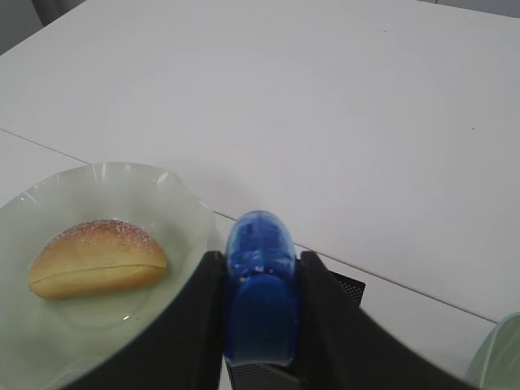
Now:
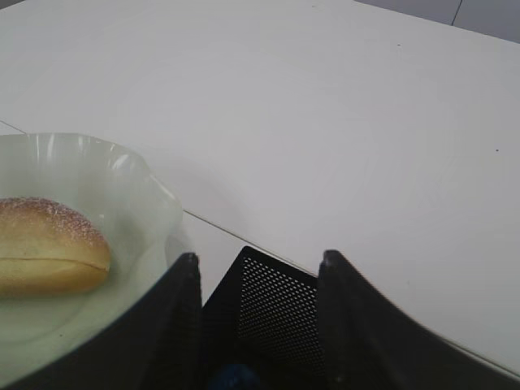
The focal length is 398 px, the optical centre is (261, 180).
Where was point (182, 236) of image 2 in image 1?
[216, 233]
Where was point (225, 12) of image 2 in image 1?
[226, 17]
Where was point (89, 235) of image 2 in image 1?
[149, 244]
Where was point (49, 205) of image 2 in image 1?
[117, 225]
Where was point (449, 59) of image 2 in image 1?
[436, 41]
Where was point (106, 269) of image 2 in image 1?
[164, 267]
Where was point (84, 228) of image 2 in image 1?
[145, 239]
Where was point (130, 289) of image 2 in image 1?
[183, 280]
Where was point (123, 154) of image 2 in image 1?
[163, 174]
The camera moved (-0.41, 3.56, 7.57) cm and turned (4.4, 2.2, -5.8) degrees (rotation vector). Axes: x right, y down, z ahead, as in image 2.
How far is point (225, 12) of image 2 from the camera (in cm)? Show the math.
Same point in image 1: (226, 17)
Lens distortion: small
With the camera's turn undone = (226, 17) rotated by (-4.4, -2.2, 5.8) degrees = (227, 48)
Parallax in y = 48 − 12 = 36 px
Pixels from centre = 48 − 180 = -132 px
Depth = (focal length × move down − pixels from centre × move ahead) / parallax = (398 × 3.56 − (-132) × 7.57) / 36 = (1416.88 − (-999.24)) / 36 = 2416.12 / 36 = 67.1 cm
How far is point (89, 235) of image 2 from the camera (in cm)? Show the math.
Same point in image 1: (149, 244)
Lens distortion: small
With the camera's turn undone = (149, 244) rotated by (-4.4, -2.2, 5.8) degrees = (123, 264)
Parallax in x = 123 − 89 = 34 px
Pixels from centre = 123 − 261 = -138 px
Depth = (focal length × move right − pixels from centre × move ahead) / parallax = (398 × (-0.41) − (-138) × 7.57) / 34 = (-163.18 − (-1044.66)) / 34 = 881.48 / 34 = 25.9 cm
